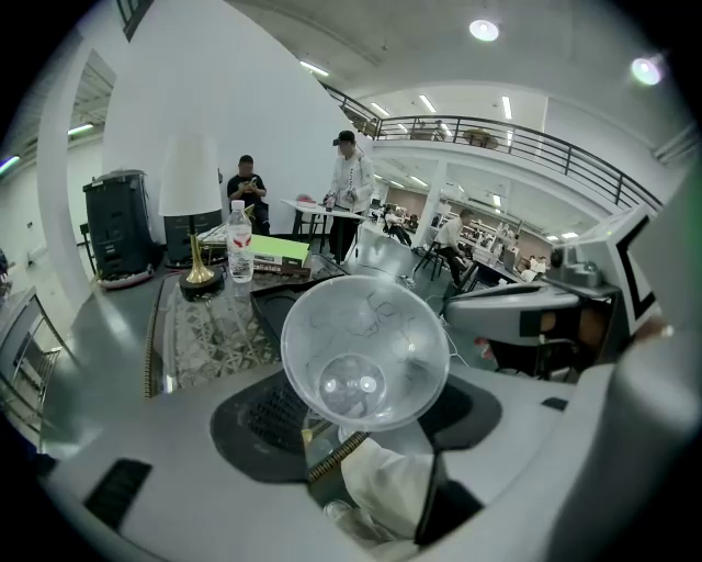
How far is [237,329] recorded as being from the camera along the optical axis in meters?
0.31

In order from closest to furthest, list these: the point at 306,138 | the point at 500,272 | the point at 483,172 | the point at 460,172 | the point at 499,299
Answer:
the point at 499,299, the point at 500,272, the point at 306,138, the point at 483,172, the point at 460,172

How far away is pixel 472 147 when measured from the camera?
2.53 metres

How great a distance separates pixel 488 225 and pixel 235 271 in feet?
17.54

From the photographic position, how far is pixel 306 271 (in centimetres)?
54.4

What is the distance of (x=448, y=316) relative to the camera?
0.423 feet

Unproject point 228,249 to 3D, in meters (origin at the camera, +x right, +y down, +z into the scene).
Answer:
(-0.336, -0.086, 0.382)

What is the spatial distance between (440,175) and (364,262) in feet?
9.71

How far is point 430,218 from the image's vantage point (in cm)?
355.2

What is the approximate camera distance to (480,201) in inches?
142.69

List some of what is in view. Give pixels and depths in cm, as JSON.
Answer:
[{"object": "cup", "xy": [365, 348], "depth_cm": 11.1}]

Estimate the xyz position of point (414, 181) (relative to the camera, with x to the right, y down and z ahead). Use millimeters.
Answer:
(1792, -2952, 4310)

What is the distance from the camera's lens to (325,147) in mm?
2283

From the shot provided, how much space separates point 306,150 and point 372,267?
2.10 m

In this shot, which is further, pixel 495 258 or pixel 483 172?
pixel 483 172

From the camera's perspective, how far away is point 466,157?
273.1cm

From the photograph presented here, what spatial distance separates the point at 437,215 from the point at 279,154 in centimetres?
354.8

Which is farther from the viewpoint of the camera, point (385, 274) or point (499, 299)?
point (385, 274)
